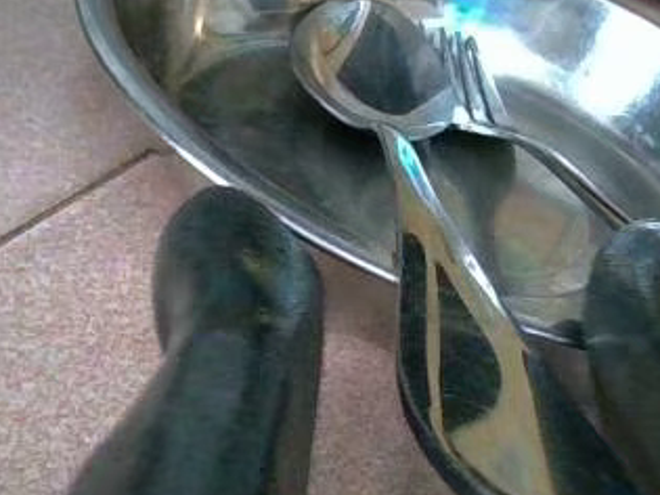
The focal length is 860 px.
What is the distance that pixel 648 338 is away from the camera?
80 millimetres

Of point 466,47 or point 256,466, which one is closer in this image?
point 256,466

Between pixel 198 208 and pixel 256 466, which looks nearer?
pixel 256 466

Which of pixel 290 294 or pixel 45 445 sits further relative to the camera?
pixel 45 445

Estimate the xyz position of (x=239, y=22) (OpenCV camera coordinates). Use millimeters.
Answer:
(-21, -54, 205)

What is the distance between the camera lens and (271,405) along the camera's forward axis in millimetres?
68

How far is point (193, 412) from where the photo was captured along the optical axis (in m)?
0.066

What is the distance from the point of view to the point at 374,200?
178mm

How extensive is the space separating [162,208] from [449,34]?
112mm

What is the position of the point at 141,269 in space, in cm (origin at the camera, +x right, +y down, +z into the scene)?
(-3.1, 0.4, 14.5)

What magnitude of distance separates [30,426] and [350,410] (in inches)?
1.82

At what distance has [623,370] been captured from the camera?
82 mm

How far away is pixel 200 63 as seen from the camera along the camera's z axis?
0.630ft

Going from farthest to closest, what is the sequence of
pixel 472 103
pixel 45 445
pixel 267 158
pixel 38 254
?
pixel 472 103 → pixel 267 158 → pixel 38 254 → pixel 45 445

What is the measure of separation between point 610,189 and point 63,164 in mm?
132

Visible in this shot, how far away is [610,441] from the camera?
0.085 m

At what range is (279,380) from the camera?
71 mm

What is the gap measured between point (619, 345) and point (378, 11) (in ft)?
0.506

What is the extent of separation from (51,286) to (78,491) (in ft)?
0.251

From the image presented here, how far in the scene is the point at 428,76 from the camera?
0.700ft

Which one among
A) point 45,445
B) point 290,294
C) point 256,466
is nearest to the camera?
point 256,466

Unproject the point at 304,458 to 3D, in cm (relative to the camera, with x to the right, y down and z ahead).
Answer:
(-0.2, 1.9, 7.7)

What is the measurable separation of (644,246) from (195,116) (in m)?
0.110
